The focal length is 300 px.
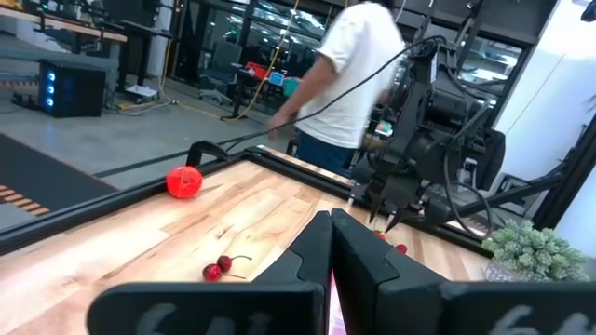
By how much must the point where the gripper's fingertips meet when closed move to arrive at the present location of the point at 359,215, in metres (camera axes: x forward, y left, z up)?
(0.652, -0.139, -0.095)

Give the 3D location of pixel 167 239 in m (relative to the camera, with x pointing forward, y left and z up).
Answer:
(0.438, 0.195, -0.101)

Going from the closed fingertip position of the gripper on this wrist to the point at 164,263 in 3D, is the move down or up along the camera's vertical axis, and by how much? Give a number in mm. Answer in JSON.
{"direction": "down", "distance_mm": 103}

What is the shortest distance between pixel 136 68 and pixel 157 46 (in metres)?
0.612

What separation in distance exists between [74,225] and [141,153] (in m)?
2.621

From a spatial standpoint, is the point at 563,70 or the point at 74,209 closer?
the point at 74,209

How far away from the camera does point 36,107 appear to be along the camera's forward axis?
9.601 ft

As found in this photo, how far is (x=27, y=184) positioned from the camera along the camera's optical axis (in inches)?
70.23

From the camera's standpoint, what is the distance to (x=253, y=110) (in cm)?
504.0

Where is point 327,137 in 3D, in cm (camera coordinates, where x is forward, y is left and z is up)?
(132.1, -11.5, 14.4)

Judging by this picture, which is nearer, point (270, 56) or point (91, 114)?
point (91, 114)

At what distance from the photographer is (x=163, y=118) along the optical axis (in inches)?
155.77

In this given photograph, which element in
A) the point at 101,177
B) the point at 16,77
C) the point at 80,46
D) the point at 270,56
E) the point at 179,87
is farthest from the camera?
the point at 179,87

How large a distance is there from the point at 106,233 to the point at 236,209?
0.743 feet

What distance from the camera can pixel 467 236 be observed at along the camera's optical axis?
801mm

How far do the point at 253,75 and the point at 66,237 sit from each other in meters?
4.654

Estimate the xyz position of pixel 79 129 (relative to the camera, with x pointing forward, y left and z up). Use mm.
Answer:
(2790, 2069, 378)

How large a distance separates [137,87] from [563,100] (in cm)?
551.7

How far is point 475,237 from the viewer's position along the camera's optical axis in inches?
31.92

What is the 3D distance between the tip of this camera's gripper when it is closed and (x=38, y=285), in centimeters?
35.7

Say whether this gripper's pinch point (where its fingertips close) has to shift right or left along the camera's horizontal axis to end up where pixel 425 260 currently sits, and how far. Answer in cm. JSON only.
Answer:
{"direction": "right", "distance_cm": 25.8}

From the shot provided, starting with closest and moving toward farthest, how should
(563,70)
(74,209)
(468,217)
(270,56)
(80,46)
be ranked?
(74,209) < (468,217) < (80,46) < (563,70) < (270,56)

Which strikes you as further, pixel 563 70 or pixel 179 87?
pixel 179 87

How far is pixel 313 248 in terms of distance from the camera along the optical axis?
7.4cm

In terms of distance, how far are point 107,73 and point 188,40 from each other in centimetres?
207.1

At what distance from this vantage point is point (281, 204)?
0.677 meters

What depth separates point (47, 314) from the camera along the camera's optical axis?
11.08 inches
